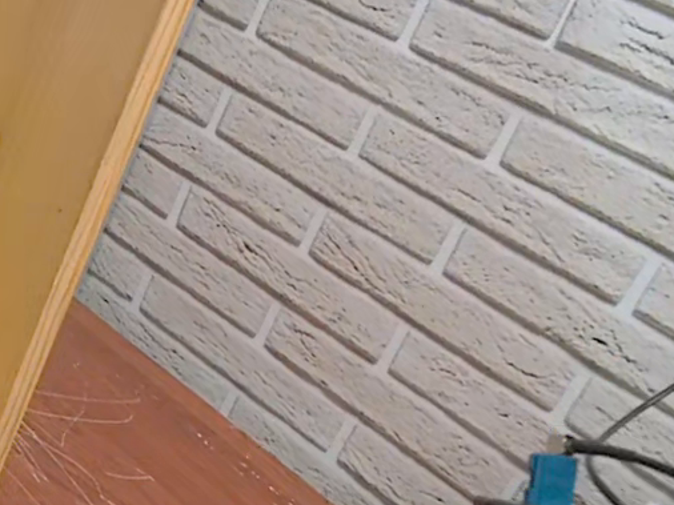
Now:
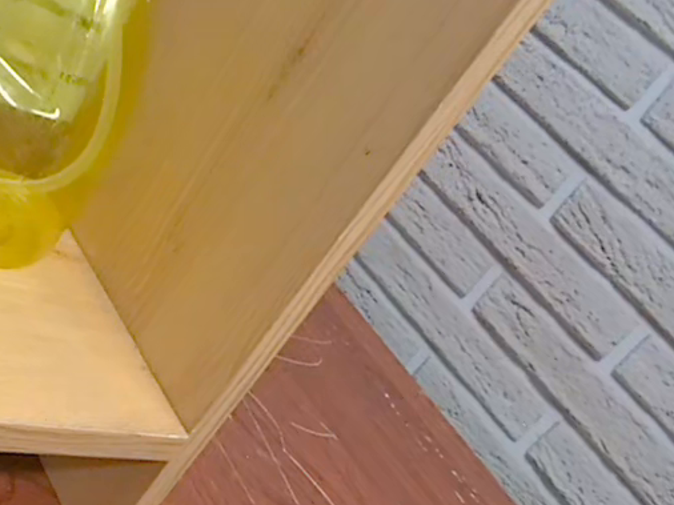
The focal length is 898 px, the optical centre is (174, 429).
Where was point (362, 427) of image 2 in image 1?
[178, 465]
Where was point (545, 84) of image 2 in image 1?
[278, 141]
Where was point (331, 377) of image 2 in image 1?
[142, 429]
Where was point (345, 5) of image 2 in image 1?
[26, 100]
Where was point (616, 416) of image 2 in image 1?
[401, 407]
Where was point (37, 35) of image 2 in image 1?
out of view
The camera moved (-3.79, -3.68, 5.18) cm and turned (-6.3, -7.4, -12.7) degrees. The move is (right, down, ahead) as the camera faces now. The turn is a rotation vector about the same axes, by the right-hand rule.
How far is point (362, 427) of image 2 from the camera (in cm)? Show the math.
In image 1: (178, 465)
Lens distortion: small
With the camera's turn undone = (178, 465) rotated by (6.3, 7.4, 12.7) degrees = (297, 380)
Parallax in x = 297 - 362 = -65 px
Pixels from centre = 297 - 174 = 123 px
Depth = (focal length × move right - pixels from centre × move ahead) / parallax = (898 × (-3.79) - 123 × 5.18) / (-65) = (-3403.42 - 637.14) / (-65) = -4040.56 / (-65) = 62.2 cm
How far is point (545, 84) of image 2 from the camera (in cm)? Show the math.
In image 1: (278, 141)
Lens distortion: small, but non-square pixels can throw off triangulation
Depth ≈ 73.4 cm
